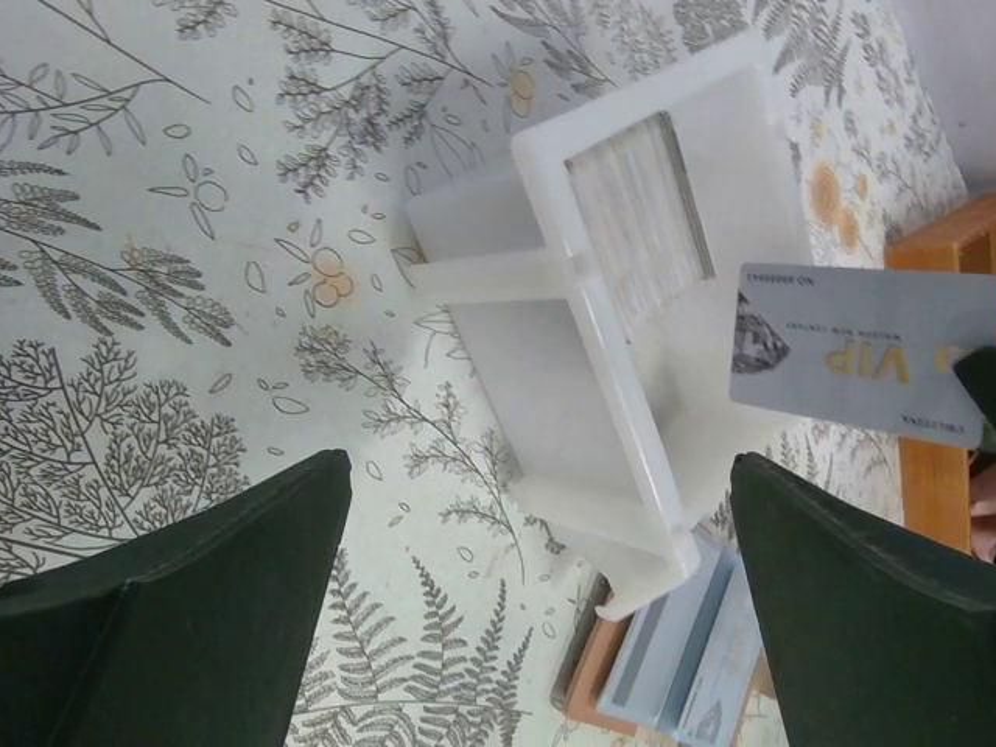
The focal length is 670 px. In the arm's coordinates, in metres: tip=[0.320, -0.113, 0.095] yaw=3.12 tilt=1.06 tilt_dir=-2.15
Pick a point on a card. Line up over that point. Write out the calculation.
Card: pixel (852, 338)
Where the gripper would land: (354, 430)
Offset right in the image ≈ 0.127 m
Offset up in the image ≈ 0.030 m
Image right, in the arm's axes = (cos(yaw), sin(yaw)) = (cos(3.12), sin(3.12)) = (-1.000, 0.022)
Image up, in the arm's axes = (-sin(yaw), cos(yaw)) = (-0.022, -1.000)
Move = offset right × image right + offset up × image up = 0.127 × (-1.000, 0.022) + 0.030 × (-0.022, -1.000) = (-0.128, -0.027) m
New position = tip + move = (0.320, -0.113) + (-0.128, -0.027) = (0.192, -0.140) m
Distance to move = √((-0.128)² + (-0.027)²) = 0.131 m
Lined up already (within 0.02 m)? 0.131 ≥ 0.02, so no
